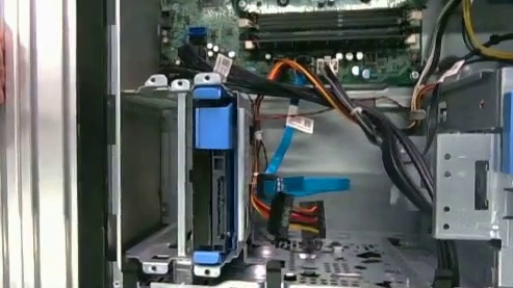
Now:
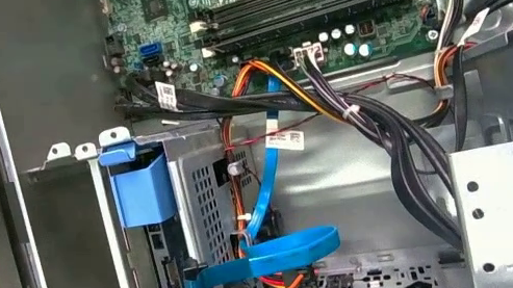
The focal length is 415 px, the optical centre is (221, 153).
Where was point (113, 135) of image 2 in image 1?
[207, 78]
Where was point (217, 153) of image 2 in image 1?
[251, 120]
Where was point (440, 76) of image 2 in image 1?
[416, 103]
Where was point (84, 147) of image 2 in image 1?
[180, 82]
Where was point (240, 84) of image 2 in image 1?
[274, 74]
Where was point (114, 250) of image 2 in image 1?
[181, 164]
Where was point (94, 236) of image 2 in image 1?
[132, 165]
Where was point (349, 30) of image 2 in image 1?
[358, 56]
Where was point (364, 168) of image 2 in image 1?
[342, 165]
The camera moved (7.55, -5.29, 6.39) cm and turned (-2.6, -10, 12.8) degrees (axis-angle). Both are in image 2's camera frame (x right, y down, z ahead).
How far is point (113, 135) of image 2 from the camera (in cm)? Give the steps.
Match in image 1: (207, 78)
Lens distortion: small
Corrected for the turn = (207, 78) rotated by (2.6, 10, -12.8) degrees = (261, 55)
Disparity in x = 261 - 113 = 148 px
Pixels from centre = 261 - 221 = 40 px
Depth = (focal length * move right - pixels from centre * move ahead) / disparity = (415 * 7.55 - 40 * 6.39) / 148 = (3133.25 - 255.6) / 148 = 2877.65 / 148 = 19.4 cm
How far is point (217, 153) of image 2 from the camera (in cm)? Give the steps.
Match in image 1: (251, 120)
Lens distortion: small
Corrected for the turn = (251, 120) rotated by (2.6, 10, -12.8) degrees = (315, 86)
Disparity in x = 315 - 217 = 98 px
Pixels from centre = 315 - 221 = 94 px
Depth = (focal length * move right - pixels from centre * move ahead) / disparity = (415 * 7.55 - 94 * 6.39) / 98 = (3133.25 - 600.66) / 98 = 2532.59 / 98 = 25.8 cm
